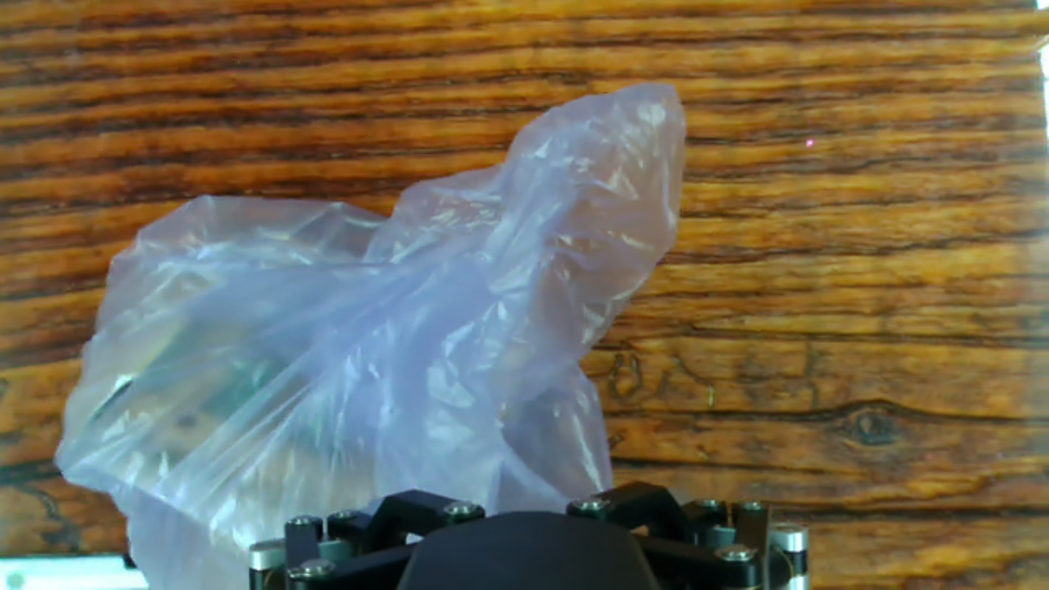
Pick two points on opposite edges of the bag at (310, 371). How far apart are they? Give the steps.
Real span ≈ 23.8 cm
Opposite edges: (65, 435), (637, 287)
Span in pixels = √((637 - 65)² + (435 - 287)²) = 591 px
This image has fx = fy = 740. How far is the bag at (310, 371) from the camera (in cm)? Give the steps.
Depth = focal length · real span / span in pixels = 740 · 23.8 / 591 = 29.8 cm
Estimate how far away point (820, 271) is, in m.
0.416
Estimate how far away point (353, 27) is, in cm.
41.9
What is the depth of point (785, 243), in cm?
41.6
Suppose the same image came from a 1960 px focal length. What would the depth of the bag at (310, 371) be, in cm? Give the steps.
Depth = focal length · real span / span in pixels = 1960 · 23.8 / 591 = 78.9 cm
